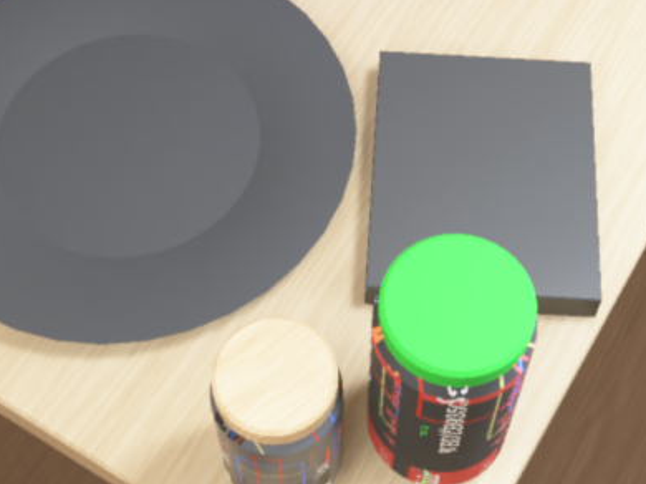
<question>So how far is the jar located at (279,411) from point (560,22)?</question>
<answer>That's roughly 14 inches.</answer>
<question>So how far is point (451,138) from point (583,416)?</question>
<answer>That's roughly 39 inches.</answer>
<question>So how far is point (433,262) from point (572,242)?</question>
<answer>That's roughly 7 inches.</answer>
